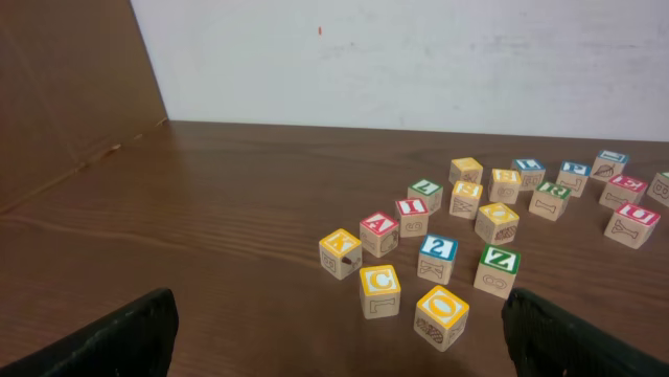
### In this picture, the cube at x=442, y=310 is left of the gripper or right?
From what I can see, right.

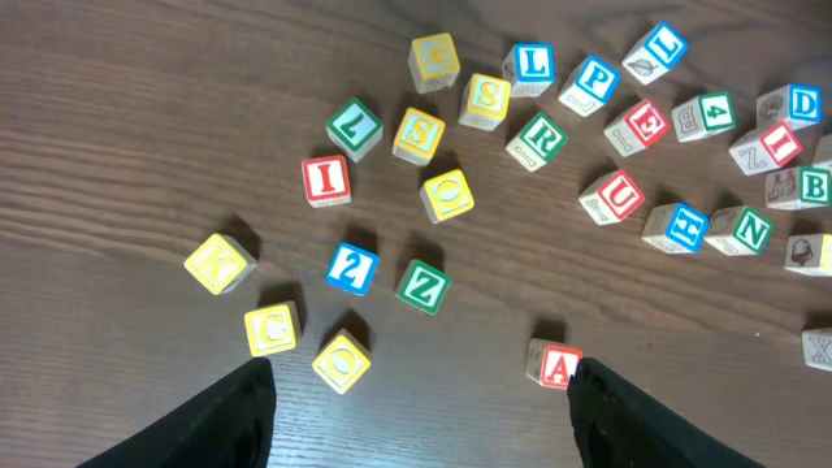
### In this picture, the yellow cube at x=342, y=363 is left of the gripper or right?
From what I can see, left.

